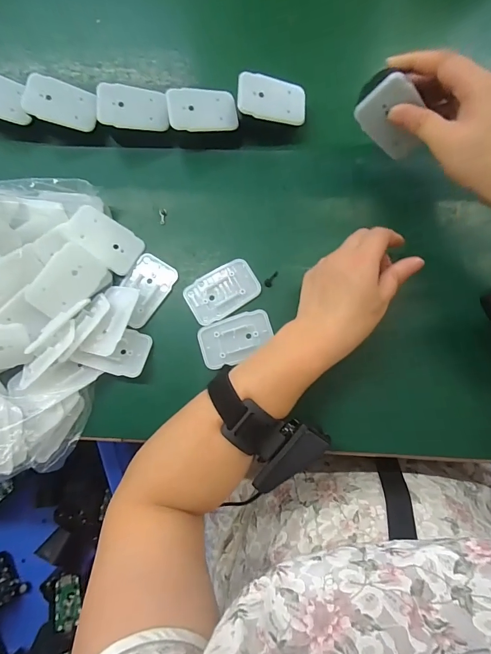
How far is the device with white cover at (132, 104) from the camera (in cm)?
35.8
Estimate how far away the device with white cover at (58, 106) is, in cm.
36.4
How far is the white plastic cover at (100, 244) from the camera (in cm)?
34.3
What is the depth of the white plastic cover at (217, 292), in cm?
34.8
